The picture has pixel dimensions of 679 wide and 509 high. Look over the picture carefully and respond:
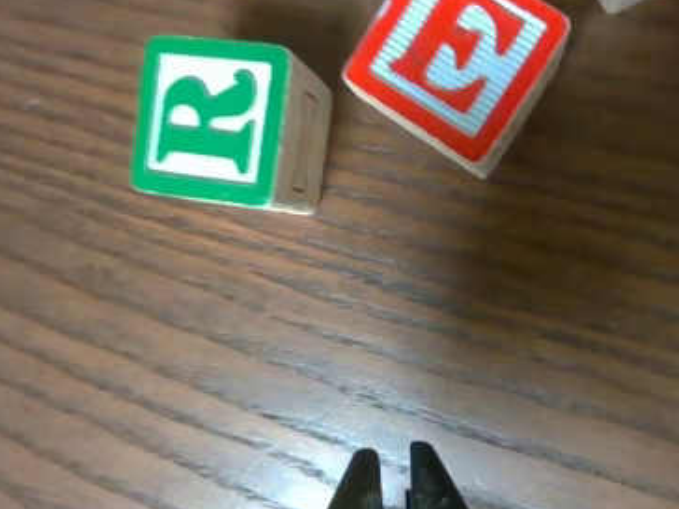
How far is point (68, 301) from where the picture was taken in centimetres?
15.9

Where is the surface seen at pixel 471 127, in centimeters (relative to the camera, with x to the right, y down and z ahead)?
(2.3, -2.2, 10.4)

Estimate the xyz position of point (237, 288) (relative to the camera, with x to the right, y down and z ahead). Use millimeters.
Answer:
(-24, 8, 148)

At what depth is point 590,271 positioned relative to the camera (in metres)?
0.128

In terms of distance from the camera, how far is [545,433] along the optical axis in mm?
130

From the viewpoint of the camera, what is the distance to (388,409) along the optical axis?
139mm

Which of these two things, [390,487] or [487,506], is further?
[487,506]

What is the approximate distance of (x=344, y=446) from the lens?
0.141 meters

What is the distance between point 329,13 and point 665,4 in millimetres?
73

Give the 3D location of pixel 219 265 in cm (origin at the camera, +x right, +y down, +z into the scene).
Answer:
(-2.9, 0.3, 14.9)

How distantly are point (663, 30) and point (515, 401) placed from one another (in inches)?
3.35

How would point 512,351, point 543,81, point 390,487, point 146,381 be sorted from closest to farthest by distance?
1. point 390,487
2. point 543,81
3. point 512,351
4. point 146,381

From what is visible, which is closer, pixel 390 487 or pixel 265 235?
pixel 390 487

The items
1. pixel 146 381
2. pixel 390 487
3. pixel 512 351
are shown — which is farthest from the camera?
pixel 146 381

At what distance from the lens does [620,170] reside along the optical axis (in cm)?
12.6

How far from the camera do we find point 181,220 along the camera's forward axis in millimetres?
151

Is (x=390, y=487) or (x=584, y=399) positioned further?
(x=584, y=399)

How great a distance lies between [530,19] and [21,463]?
0.163 m

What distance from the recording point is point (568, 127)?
12.9 cm

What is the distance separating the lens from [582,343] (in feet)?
0.421

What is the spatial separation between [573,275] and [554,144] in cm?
2.9

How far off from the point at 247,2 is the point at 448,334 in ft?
0.299

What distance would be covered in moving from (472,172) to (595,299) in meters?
0.039
